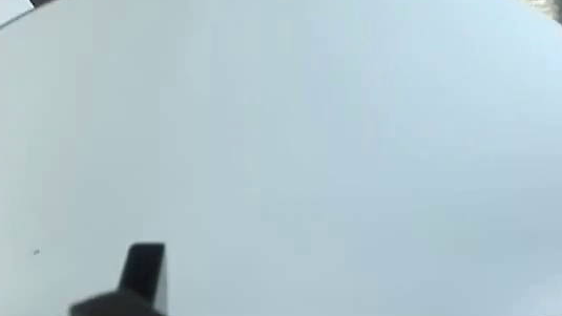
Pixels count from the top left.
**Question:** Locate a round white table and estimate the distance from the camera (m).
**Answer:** (289, 131), 0.67 meters

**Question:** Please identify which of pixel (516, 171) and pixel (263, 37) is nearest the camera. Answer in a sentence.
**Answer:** For pixel (516, 171) versus pixel (263, 37), closer to the camera is pixel (263, 37).

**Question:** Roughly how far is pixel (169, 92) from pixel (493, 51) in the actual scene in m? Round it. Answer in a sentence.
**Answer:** As the crow flies, pixel (169, 92) to pixel (493, 51) is 0.28 meters.

